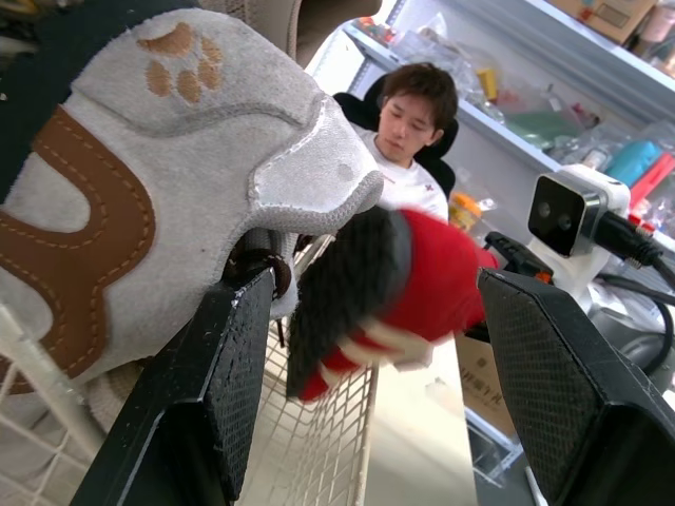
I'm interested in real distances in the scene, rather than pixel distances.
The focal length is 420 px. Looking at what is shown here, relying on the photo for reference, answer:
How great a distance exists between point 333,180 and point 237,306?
38mm

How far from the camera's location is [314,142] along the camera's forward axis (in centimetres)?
10.0

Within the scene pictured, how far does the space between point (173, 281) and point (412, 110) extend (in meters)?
1.138

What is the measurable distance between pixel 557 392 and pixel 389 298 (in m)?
0.084

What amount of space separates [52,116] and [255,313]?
0.057 m

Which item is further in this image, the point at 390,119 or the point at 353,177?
the point at 390,119

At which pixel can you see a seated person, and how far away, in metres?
[406,117], 1.140 metres

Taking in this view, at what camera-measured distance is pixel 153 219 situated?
8.6 cm

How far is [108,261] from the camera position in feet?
0.279

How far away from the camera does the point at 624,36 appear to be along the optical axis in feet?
4.190

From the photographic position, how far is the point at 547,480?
0.225ft

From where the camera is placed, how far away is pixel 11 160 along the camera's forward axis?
0.259 feet

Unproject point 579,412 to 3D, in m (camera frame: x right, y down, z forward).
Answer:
(0.036, 0.024, 0.061)

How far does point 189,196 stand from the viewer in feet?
0.292

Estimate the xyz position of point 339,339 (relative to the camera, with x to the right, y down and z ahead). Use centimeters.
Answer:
(0.0, 3.6, 17.0)

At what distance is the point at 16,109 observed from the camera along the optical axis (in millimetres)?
78

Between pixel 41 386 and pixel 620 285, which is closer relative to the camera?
pixel 41 386

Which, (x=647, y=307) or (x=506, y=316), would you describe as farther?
(x=647, y=307)
